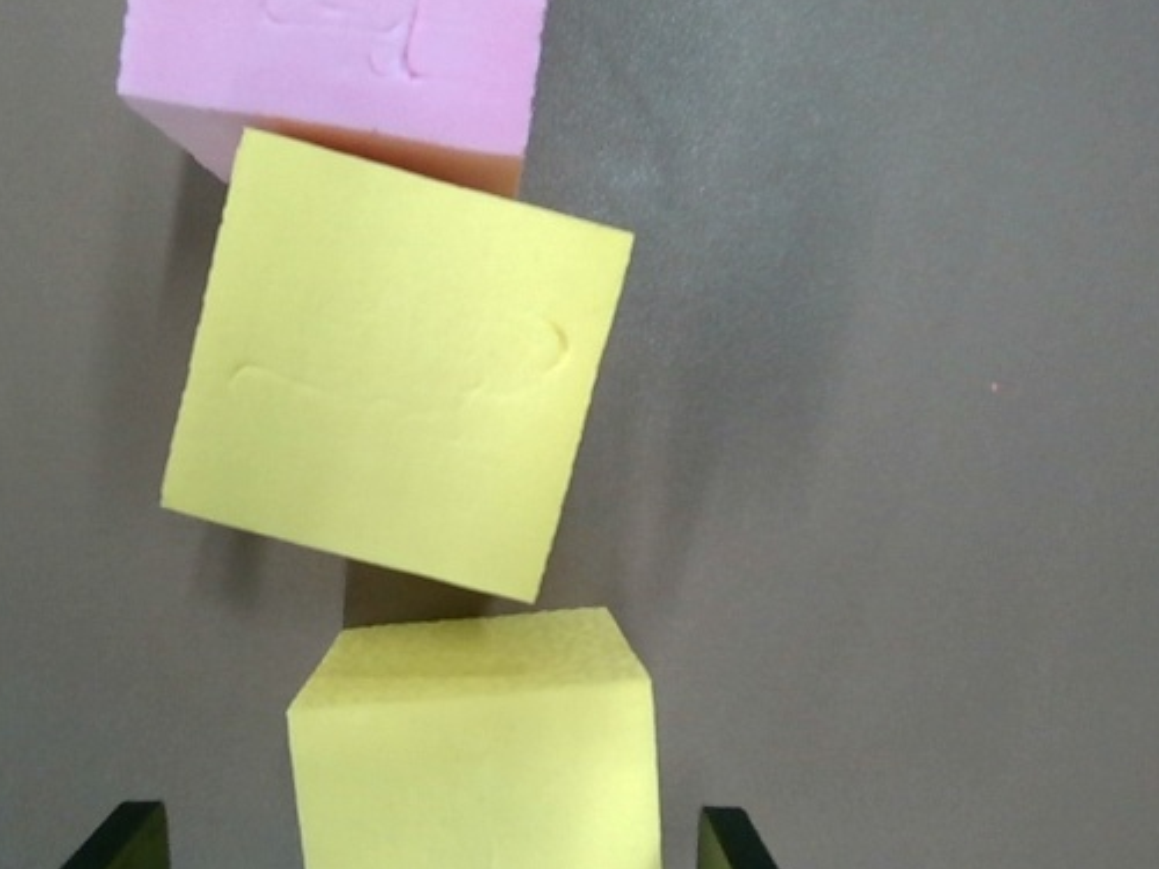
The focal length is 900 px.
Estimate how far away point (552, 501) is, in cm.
14.3
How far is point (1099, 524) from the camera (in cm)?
20.2
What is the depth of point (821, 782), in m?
0.210
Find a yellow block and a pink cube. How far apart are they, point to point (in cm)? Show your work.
Yellow block: at (478, 823), depth ≈ 14.9 cm
Pink cube: at (346, 42), depth ≈ 13.4 cm
Difference across the image ≈ 12.3 cm
Depth difference = 14.9 - 13.4 = 1.5 cm
Distance = √(difference across the image² + depth difference²) = √(12.3² + 1.5²) = 12.4 cm
